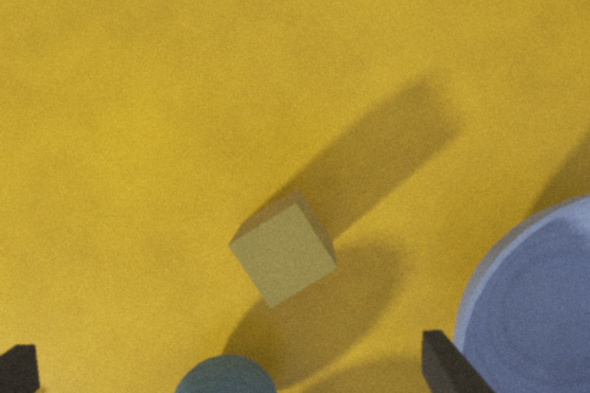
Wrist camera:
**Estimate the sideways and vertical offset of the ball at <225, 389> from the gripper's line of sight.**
Left by 2.0 cm / down by 7.4 cm

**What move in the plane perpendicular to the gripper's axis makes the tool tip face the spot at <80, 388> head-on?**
Left by 11.2 cm / down by 10.1 cm

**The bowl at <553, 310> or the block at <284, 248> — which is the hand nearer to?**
The block

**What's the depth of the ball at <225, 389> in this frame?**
Approximately 21.4 cm

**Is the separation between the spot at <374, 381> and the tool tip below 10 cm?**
No

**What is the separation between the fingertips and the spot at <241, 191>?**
Approximately 15.0 cm

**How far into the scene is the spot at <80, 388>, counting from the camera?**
Approximately 26.1 cm

